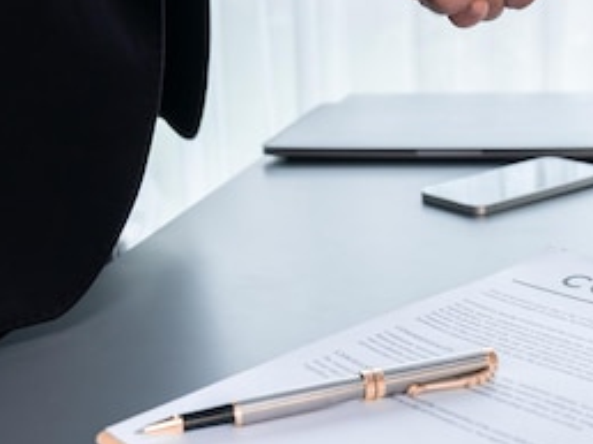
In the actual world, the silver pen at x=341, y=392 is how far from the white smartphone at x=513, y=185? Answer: 31.5 cm
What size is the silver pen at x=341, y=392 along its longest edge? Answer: 14.4 cm
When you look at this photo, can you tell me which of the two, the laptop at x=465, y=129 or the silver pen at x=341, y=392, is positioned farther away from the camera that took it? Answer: The laptop
